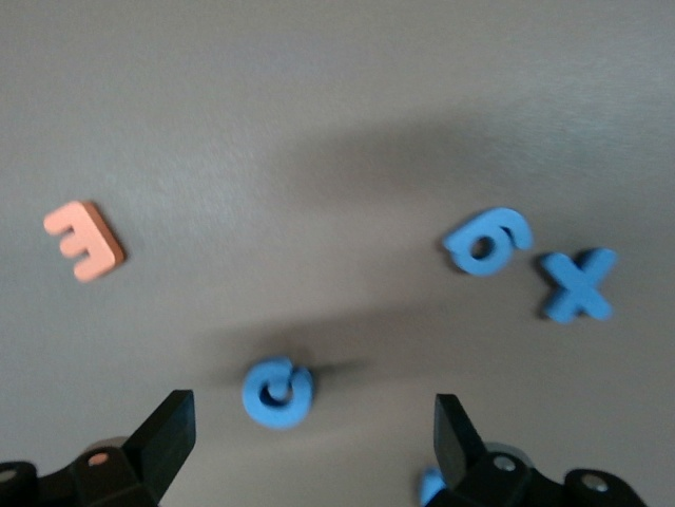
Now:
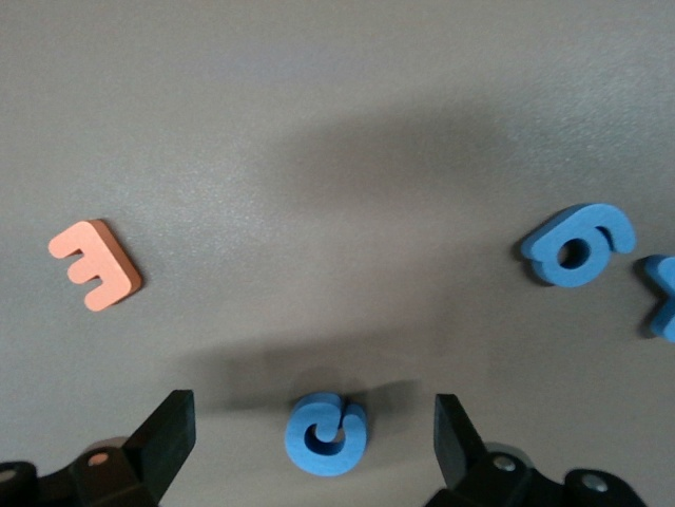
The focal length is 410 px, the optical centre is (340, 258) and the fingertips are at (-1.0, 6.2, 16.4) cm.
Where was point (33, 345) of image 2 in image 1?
[25, 309]
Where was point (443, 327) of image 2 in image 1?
[379, 306]
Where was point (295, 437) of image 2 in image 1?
[251, 394]
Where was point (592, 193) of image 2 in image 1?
[500, 200]
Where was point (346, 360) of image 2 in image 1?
[297, 330]
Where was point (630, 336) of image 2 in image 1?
[528, 317]
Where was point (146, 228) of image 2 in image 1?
[129, 211]
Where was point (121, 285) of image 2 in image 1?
[107, 260]
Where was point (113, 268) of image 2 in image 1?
[100, 244]
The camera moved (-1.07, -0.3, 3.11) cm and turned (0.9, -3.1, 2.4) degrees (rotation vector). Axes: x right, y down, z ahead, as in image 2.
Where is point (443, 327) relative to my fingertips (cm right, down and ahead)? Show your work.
In image 1: (379, 306)
Lens distortion: small
With the camera's turn undone = (379, 306) rotated by (-0.9, 3.1, -2.4) degrees = (404, 311)
Disparity in x = 404 − 443 = -39 px
Pixels from centre = 404 − 340 = 64 px
Depth = (focal length × move right − pixels from centre × move ahead) ÷ disparity = (410 × (-1.07) − 64 × 3.11) ÷ (-39) = (-438.7 − 199.04) ÷ (-39) = -637.74 ÷ (-39) = 16.4 cm
Right of the camera = (x − centre x) × depth ÷ focal length = (443 − 340) × 16.4 ÷ 410 = 4.1 cm
Down from the camera = (y − centre y) × depth ÷ focal length = (327 − 258) × 16.4 ÷ 410 = 2.8 cm
Offset = (right, down, depth) − fingertips = (4.1, 2.8, 16.4) − (-1.0, 6.2, 16.4) = (5.1, -3.4, 0.0) cm
Between the fingers? no
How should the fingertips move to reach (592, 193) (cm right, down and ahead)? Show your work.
In image 1: (500, 200)
Lens distortion: small
With the camera's turn undone = (500, 200) rotated by (-0.9, 3.1, -2.4) degrees = (523, 198)
Disparity in x = 523 − 592 = -69 px
Pixels from centre = 523 − 340 = 183 px
Depth = (focal length × move right − pixels from centre × move ahead) ÷ disparity = (410 × (-1.07) − 183 × 3.11) ÷ (-69) = (-438.7 − 569.13) ÷ (-69) = -1007.83 ÷ (-69) = 14.6 cm
Right of the camera = (x − centre x) × depth ÷ focal length = (592 − 340) × 14.6 ÷ 410 = 9.0 cm
Down from the camera = (y − centre y) × depth ÷ focal length = (193 − 258) × 14.6 ÷ 410 = -2.3 cm
Offset = (right, down, depth) − fingertips = (9.0, -2.3, 14.6) − (-1.0, 6.2, 16.4) = (10.0, -8.5, -1.8) cm
Between the fingers? no
